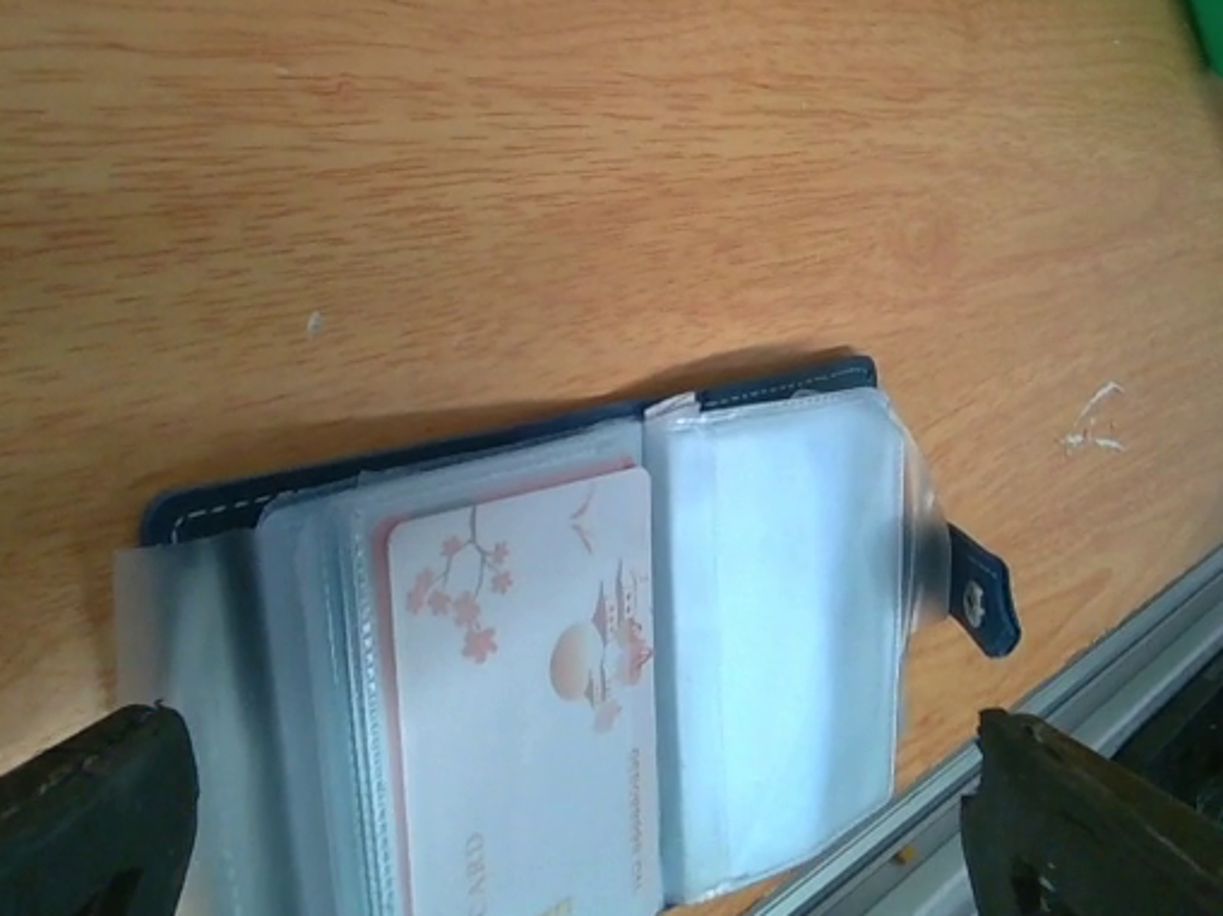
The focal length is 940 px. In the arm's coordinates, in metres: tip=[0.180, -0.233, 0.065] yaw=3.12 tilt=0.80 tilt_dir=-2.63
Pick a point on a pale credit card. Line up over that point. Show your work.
Pale credit card: pixel (522, 595)
Where the gripper would land: (376, 661)
Offset right in the image ≈ 0.026 m
Offset up in the image ≈ 0.005 m
Image right, in the arm's axes = (cos(yaw), sin(yaw)) = (cos(3.12), sin(3.12)) = (-1.000, 0.022)
Image up, in the arm's axes = (-sin(yaw), cos(yaw)) = (-0.022, -1.000)
Move = offset right * image right + offset up * image up = 0.026 * (-1.000, 0.022) + 0.005 * (-0.022, -1.000) = (-0.026, -0.004) m
Target = tip + move = (0.180, -0.233) + (-0.026, -0.004) = (0.154, -0.237) m
Distance to move = sqrt((-0.026)^2 + (-0.004)^2) = 0.026 m
Already lined up (within 0.02 m)? 0.026 >= 0.02, so no
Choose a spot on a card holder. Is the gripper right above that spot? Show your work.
Card holder: pixel (801, 546)
Where the gripper would land: (376, 661)
Offset right in the image ≈ 0.090 m
Offset up in the image ≈ 0.004 m
Image right, in the arm's axes = (cos(yaw), sin(yaw)) = (cos(3.12), sin(3.12)) = (-1.000, 0.022)
Image up, in the arm's axes = (-sin(yaw), cos(yaw)) = (-0.022, -1.000)
Move = offset right * image right + offset up * image up = 0.090 * (-1.000, 0.022) + 0.004 * (-0.022, -1.000) = (-0.090, -0.002) m
Target = tip + move = (0.180, -0.233) + (-0.090, -0.002) = (0.090, -0.235) m
Distance to move = sqrt((-0.090)^2 + (-0.002)^2) = 0.090 m
Lined up (within 0.02 m)? 0.090 >= 0.02, so no
